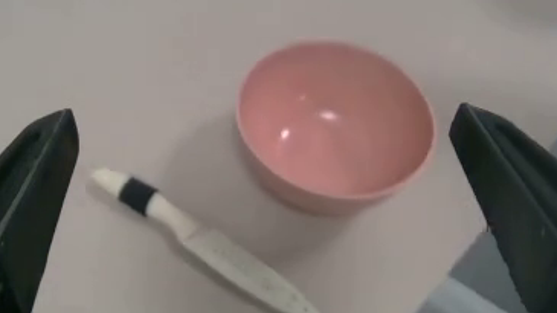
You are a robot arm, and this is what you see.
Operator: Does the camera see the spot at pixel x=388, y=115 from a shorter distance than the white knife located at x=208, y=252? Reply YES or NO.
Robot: NO.
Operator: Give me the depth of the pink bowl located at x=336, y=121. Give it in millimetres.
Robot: 451 mm.
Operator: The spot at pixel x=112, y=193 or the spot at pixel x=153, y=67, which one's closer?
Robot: The spot at pixel x=112, y=193.
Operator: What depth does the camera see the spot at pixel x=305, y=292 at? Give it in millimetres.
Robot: 370 mm.
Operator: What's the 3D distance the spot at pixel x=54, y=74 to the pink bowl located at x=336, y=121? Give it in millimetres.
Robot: 274 mm.
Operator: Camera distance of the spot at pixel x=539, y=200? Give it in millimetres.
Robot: 100 mm.
